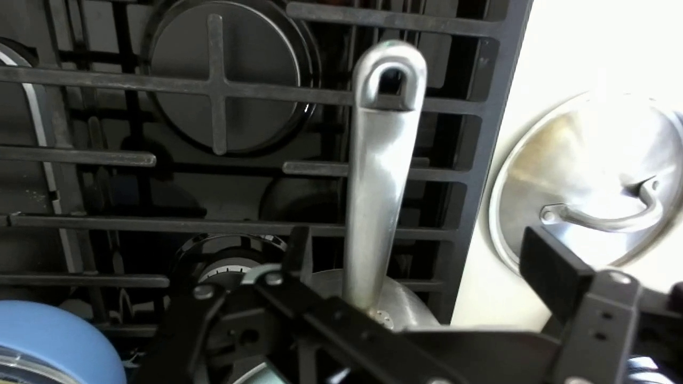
Prompt: I want to know how far pixel column 214, row 82 is from the camera. [centimeters] Leave out the unit.
Response: 25.1

Prompt: From the camera, how far is pixel column 198, row 117? [centimeters] Leave out the unit.
Response: 28.3

Prompt: Which is farther away in this picture, pixel column 628, row 186 or pixel column 429, row 100?
Response: pixel column 628, row 186

Prompt: What is the depth value of pixel column 645, row 42? [centimeters] Leave out the unit.
Response: 29.0

Prompt: So how far is pixel column 534, row 306 from pixel column 429, row 100? [centimeters] Leave out the unit.
Response: 23.9

Prompt: what depth is pixel column 534, row 306 at
[centimeters] Leave out the unit.
Response: 37.6

Prompt: Calculate the distance from pixel column 214, row 82 to pixel column 198, row 117. [centimeters] Leave out the unit.
Response: 4.2

